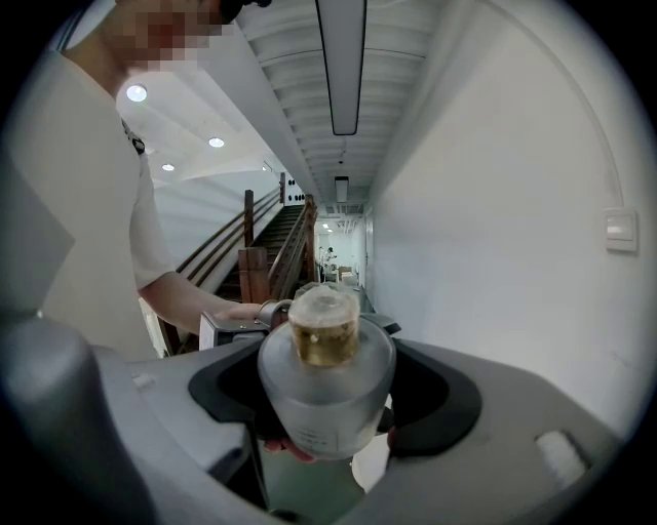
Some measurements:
How far off is the surface at (292, 211) from whoever took this picture? Reply in plain English. Looks like 5.32 m.
At what distance from the camera does the surface at (385, 276) appear? Reply in plain English. 2.33 m, roughly.
What's the distance to the surface at (310, 167) from the camera position? Reply in plain English. About 2.43 m from the camera.
I'd like the distance from the camera to the surface at (406, 168). Reply in plain English. It's roughly 1.28 m from the lens.
